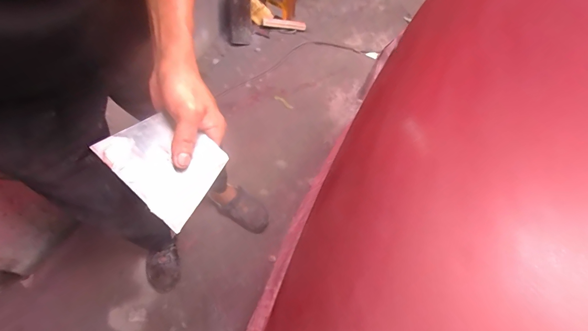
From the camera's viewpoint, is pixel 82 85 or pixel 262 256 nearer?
pixel 82 85

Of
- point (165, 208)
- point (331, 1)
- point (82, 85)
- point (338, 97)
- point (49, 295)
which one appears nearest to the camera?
point (165, 208)

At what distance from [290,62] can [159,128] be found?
1289mm

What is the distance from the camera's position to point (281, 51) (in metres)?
1.612

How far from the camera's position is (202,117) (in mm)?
359

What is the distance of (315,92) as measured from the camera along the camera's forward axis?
1476 mm

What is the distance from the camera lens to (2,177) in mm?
834

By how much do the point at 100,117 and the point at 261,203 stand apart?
0.694m

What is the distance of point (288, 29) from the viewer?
1670 millimetres

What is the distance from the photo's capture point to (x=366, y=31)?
1712mm

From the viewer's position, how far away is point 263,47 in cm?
161.4

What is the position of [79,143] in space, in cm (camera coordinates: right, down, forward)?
(-38.4, -4.0, 57.0)

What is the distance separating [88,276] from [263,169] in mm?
724

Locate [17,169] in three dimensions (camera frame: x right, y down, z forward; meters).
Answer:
(-0.466, 0.007, 0.536)

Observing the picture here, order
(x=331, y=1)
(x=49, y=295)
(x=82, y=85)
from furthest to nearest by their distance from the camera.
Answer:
(x=331, y=1) > (x=49, y=295) > (x=82, y=85)

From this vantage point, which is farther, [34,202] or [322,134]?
[322,134]

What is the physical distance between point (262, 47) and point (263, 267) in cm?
106.9

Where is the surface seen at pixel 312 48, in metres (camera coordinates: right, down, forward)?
(0.095, -0.596, 1.617)

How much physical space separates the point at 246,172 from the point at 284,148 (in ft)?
0.637

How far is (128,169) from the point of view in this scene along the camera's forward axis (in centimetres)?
34.9

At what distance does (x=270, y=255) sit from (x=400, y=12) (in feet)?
4.817

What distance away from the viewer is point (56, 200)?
64.5cm

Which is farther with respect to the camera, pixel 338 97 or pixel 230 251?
pixel 338 97
